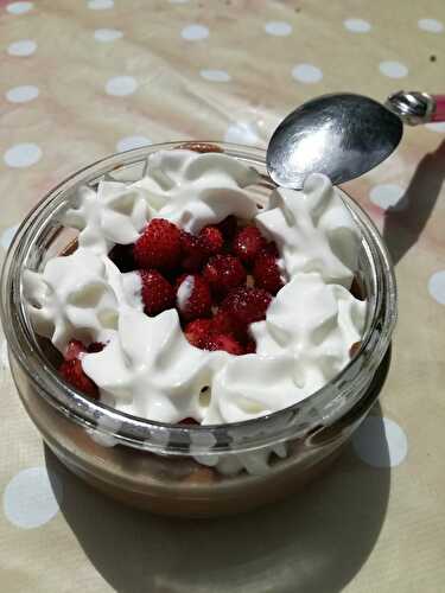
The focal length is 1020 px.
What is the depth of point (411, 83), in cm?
37.4
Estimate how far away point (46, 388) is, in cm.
23.5
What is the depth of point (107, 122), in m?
0.35
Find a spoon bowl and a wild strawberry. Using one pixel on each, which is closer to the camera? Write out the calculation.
Spoon bowl: pixel (332, 139), depth ≈ 29.9 cm
Wild strawberry: pixel (158, 246), depth ≈ 26.1 cm
Comparison: 26.1 < 29.9
Closer: wild strawberry
